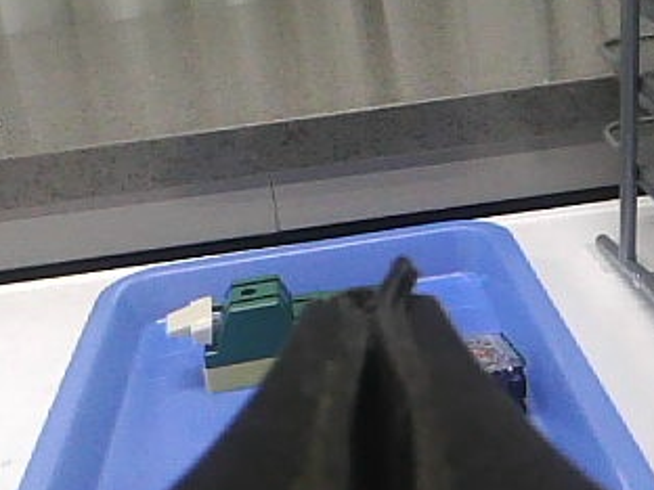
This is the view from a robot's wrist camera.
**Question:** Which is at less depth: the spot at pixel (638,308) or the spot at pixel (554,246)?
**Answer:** The spot at pixel (638,308)

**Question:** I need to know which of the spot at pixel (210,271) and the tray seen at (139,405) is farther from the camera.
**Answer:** The spot at pixel (210,271)

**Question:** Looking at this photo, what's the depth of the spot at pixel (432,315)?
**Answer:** 11.5 centimetres

